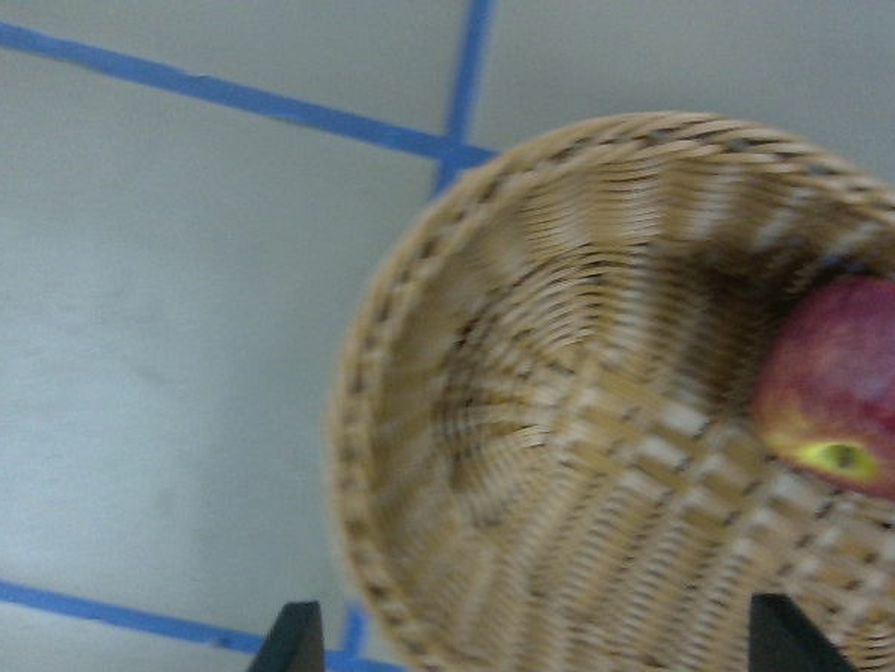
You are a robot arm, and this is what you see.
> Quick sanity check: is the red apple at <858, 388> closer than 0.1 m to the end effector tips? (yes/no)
no
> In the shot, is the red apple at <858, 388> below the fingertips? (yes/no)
no
